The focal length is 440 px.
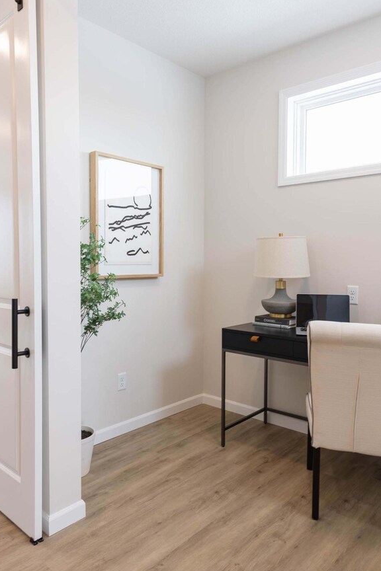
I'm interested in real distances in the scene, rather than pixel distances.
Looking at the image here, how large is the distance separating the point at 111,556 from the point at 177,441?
114 centimetres

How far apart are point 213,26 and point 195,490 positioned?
8.85ft

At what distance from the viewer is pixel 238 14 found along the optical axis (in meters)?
2.57

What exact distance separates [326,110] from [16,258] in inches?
89.3

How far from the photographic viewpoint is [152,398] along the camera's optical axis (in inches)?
126

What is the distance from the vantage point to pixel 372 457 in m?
2.66

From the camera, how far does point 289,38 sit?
285 cm

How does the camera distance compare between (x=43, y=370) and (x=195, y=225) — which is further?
(x=195, y=225)

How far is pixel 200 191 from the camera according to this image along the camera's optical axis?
139 inches

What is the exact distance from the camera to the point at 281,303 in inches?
110

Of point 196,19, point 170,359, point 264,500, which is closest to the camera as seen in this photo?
point 264,500

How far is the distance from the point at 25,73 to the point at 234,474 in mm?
2214

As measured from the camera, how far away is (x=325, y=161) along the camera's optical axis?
2985mm

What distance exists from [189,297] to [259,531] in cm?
187

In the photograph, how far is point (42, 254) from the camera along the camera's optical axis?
181cm

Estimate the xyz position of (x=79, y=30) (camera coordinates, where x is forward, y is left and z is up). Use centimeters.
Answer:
(265, 68, 155)

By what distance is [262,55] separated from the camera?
309 cm

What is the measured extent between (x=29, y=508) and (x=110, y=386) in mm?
1119

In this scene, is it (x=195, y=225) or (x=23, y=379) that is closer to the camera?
(x=23, y=379)

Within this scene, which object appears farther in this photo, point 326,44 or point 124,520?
point 326,44

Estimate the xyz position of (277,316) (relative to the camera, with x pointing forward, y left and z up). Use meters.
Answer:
(2.82, -0.56, -0.20)

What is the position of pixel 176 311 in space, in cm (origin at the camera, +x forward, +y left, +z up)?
(337, 11, -20)

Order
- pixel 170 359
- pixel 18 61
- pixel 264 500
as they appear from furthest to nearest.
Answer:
pixel 170 359
pixel 264 500
pixel 18 61
